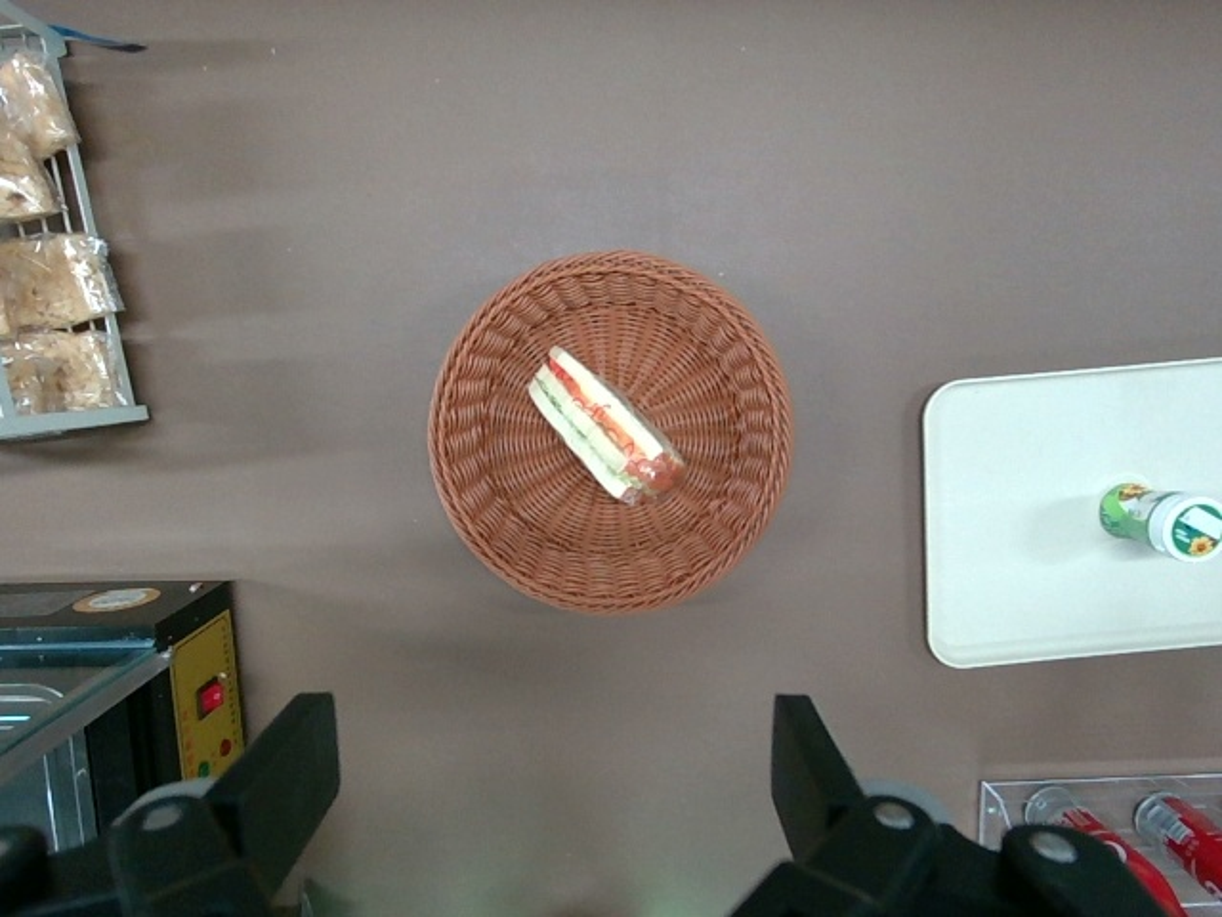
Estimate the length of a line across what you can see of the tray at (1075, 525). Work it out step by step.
Actual span ≈ 25.9 cm
Endpoints: (1062, 371), (1087, 656)
Apparent span = √((1087 − 1062)² + (656 − 371)²) = 286 px
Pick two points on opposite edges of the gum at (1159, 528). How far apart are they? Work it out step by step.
Actual span ≈ 4.8 cm
Endpoints: (1155, 552), (1167, 492)
Apparent span = √((1167 − 1155)² + (552 − 492)²) = 61 px
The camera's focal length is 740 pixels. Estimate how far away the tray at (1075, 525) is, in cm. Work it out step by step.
Distance from the camera = focal length × actual span / apparent span = 740 × 25.9 / 286 = 67.0 cm
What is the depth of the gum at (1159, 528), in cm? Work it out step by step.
Distance from the camera = focal length × actual span / apparent span = 740 × 4.8 / 61 = 58.2 cm
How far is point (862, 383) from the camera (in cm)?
63.2
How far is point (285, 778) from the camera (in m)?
0.121
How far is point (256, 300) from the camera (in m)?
0.609
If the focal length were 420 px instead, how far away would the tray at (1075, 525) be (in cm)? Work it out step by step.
Distance from the camera = focal length × actual span / apparent span = 420 × 25.9 / 286 = 38.0 cm
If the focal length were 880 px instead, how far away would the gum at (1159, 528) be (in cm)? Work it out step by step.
Distance from the camera = focal length × actual span / apparent span = 880 × 4.8 / 61 = 69.2 cm
